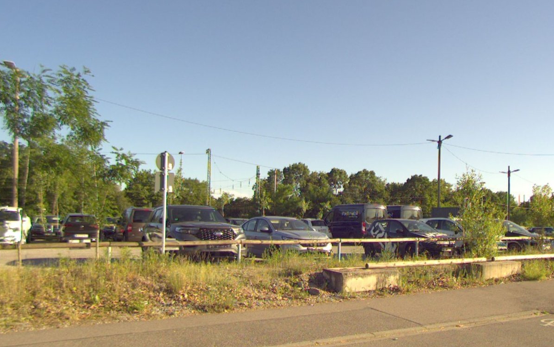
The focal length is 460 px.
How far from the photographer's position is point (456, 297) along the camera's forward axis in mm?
8581

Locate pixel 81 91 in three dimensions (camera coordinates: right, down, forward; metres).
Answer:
(-3.91, -1.55, 9.70)

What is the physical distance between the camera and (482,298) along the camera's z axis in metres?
8.43

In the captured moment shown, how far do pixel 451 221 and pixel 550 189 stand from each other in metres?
5.36

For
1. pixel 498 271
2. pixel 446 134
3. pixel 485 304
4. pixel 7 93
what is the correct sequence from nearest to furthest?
pixel 485 304
pixel 7 93
pixel 498 271
pixel 446 134

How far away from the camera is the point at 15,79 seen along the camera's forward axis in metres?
8.89

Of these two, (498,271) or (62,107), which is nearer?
(62,107)

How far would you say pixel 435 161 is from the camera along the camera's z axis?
37559 mm

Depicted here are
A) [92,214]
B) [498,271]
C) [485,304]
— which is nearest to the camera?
[485,304]

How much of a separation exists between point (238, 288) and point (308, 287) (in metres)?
1.41

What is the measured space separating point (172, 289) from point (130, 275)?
796 mm

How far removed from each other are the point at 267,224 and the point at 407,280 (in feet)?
16.3

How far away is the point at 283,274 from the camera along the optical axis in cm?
946

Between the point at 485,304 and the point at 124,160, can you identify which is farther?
the point at 124,160

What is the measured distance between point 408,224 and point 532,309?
8437mm

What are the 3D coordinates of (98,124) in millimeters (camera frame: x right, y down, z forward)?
(-3581, -914, 9665)

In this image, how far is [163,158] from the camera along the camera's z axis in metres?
10.4

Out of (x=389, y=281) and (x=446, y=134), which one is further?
(x=446, y=134)

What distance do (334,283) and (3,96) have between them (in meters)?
7.25

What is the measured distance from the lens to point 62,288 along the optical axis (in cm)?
758

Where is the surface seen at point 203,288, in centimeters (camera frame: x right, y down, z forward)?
(-129, 195, 797)

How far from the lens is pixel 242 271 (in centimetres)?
929

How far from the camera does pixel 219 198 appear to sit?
2871 centimetres
